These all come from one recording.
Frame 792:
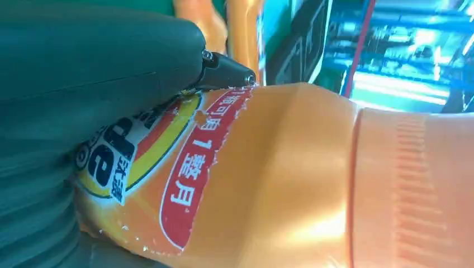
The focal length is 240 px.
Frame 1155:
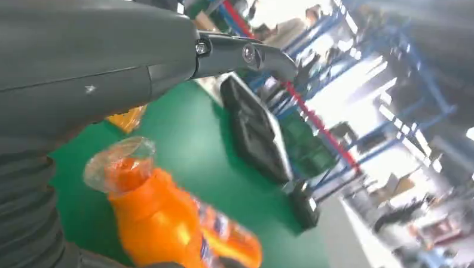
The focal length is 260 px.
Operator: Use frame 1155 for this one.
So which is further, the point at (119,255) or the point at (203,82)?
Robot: The point at (203,82) is farther.
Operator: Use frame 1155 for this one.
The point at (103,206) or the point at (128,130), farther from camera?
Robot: The point at (128,130) lies farther out.
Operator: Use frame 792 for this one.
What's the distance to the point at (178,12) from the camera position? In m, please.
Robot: Approximately 0.323 meters.
